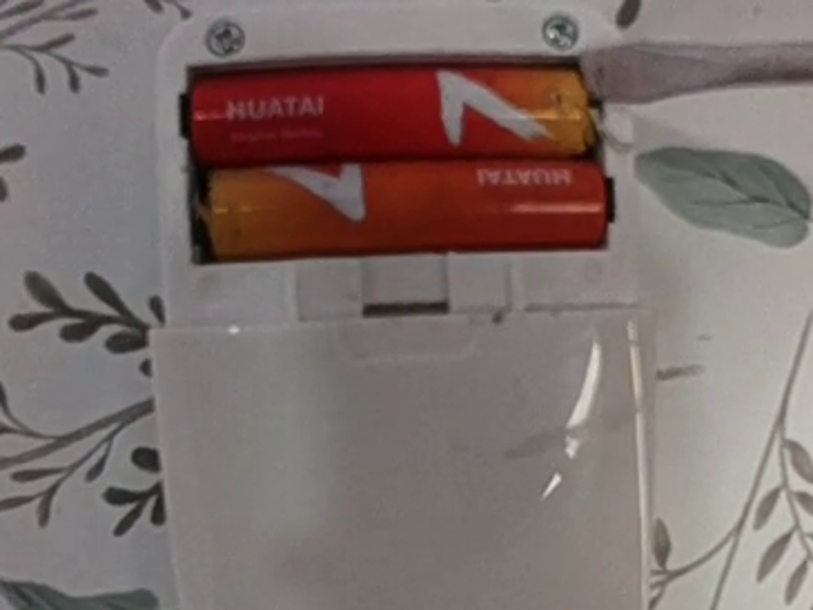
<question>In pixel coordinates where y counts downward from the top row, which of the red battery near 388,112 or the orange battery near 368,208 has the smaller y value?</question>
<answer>the red battery</answer>
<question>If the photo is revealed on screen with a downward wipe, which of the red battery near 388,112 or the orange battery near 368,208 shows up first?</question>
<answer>the red battery</answer>
